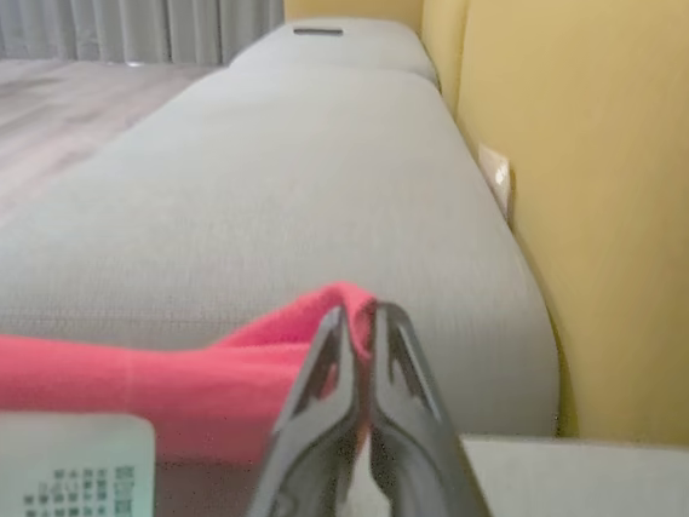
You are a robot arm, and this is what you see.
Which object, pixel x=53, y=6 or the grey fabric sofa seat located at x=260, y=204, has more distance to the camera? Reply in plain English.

It would be pixel x=53, y=6.

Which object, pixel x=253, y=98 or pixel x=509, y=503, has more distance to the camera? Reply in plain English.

It would be pixel x=253, y=98.

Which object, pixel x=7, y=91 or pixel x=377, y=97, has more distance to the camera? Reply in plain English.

It would be pixel x=7, y=91.

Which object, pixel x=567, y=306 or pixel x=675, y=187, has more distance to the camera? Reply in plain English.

It would be pixel x=567, y=306.

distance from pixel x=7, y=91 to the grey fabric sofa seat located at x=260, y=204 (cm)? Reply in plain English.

That's roughly 275.7 centimeters.

